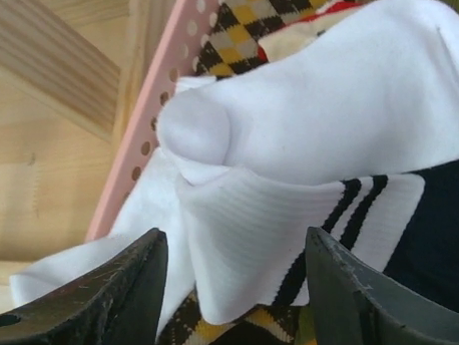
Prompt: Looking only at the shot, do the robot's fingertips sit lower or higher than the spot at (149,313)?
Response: higher

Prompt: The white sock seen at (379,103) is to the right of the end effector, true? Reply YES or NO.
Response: YES

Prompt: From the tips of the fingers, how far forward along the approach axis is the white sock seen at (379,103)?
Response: around 2.3 inches

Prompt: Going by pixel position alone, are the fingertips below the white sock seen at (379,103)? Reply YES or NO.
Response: YES

